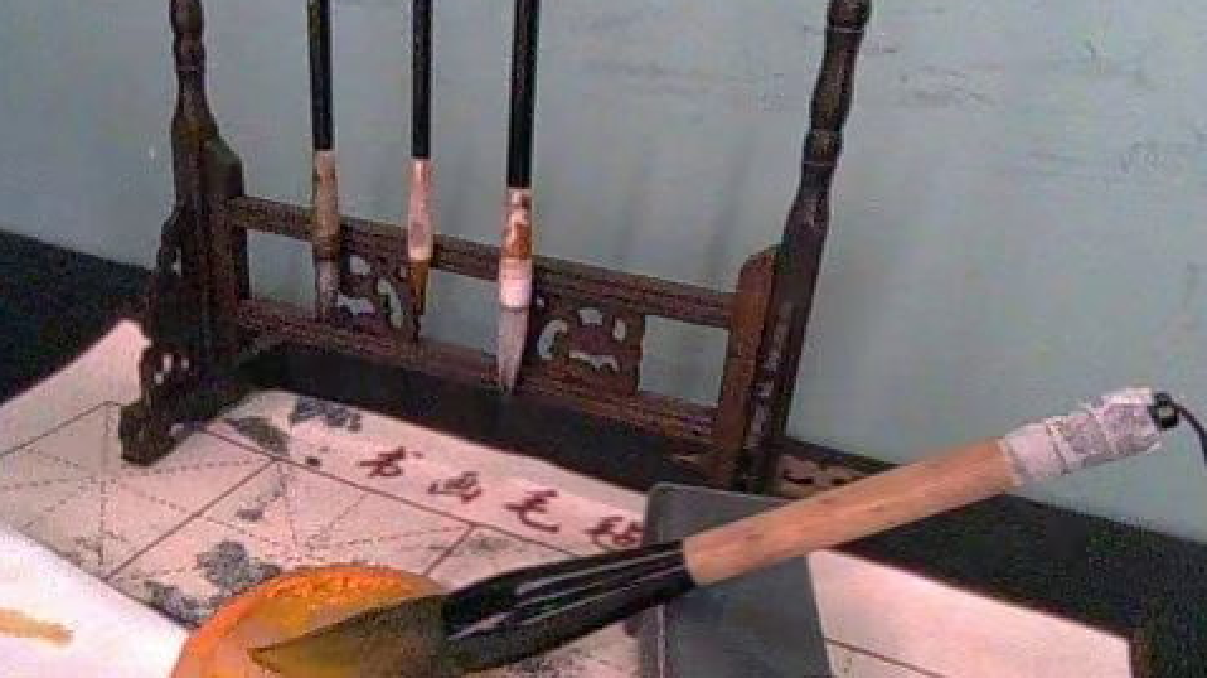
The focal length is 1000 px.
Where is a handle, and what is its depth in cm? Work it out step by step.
Location: (1107, 432)
Endpoints: (686, 557), (1152, 415)
Span in the image = √((1152 − 686)² + (557 − 415)²) = 487 px
Actual span ≈ 11.1 cm
Distance = focal length × actual span ÷ span in the image = 1000 × 11.1 ÷ 487 = 22.8 cm
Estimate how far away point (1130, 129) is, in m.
0.38
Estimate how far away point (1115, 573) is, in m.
0.40
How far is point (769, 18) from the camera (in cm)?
41.5
